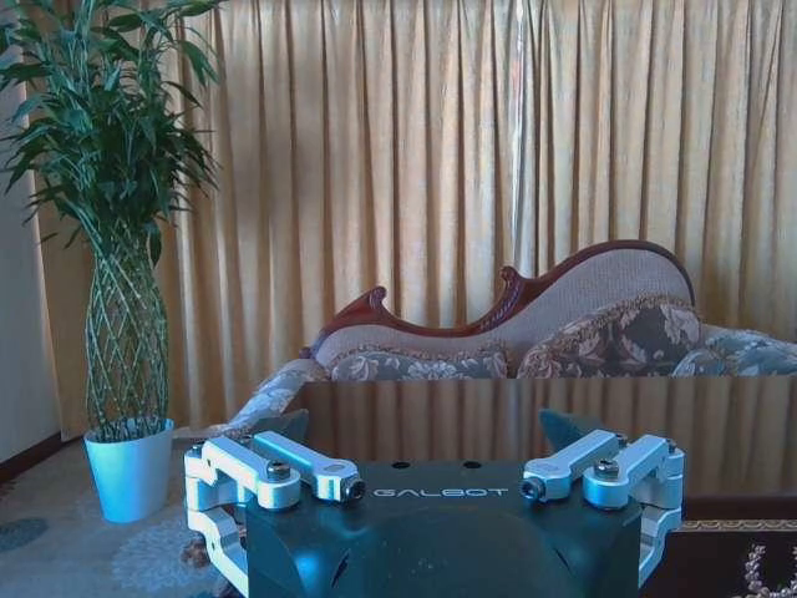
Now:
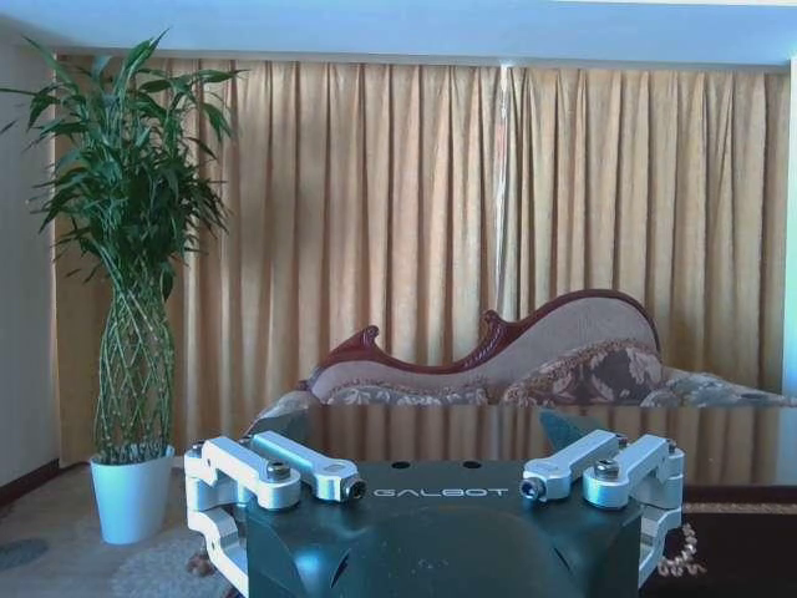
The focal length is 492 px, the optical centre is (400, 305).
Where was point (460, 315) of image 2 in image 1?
[473, 272]
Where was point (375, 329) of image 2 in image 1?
[382, 290]
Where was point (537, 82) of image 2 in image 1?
[557, 8]
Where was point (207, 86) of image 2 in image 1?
[187, 22]
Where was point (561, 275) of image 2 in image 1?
[583, 226]
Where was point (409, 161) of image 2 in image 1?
[414, 103]
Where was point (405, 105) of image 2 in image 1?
[409, 39]
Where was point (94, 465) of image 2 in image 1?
[88, 443]
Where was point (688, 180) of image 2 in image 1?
[726, 115]
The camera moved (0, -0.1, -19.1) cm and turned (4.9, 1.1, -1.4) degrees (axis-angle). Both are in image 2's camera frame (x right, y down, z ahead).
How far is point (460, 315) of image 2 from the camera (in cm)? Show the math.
In image 1: (473, 272)
Lens distortion: small
Corrected for the turn = (473, 272) rotated by (-4.9, -1.1, 1.4) degrees = (464, 316)
Parallax in x = 464 − 460 = 4 px, too small to triangulate
Depth by eye ≈ 283.1 cm
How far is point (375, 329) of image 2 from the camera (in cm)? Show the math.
In image 1: (382, 290)
Lens distortion: small
Corrected for the turn = (382, 290) rotated by (-4.9, -1.1, 1.4) degrees = (372, 332)
Parallax in x = 372 − 375 = -3 px, too small to triangulate
Depth by eye ≈ 230.1 cm
